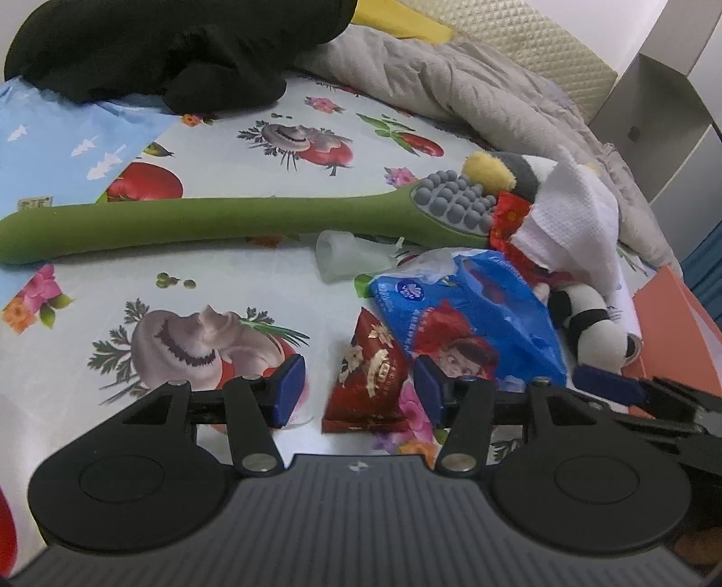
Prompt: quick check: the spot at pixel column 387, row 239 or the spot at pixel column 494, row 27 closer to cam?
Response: Looks like the spot at pixel column 387, row 239.

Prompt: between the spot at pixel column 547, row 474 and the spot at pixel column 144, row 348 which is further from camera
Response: The spot at pixel column 144, row 348 is further.

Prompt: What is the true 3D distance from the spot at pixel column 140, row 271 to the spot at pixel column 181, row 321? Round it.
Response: Somewhere around 5 cm.

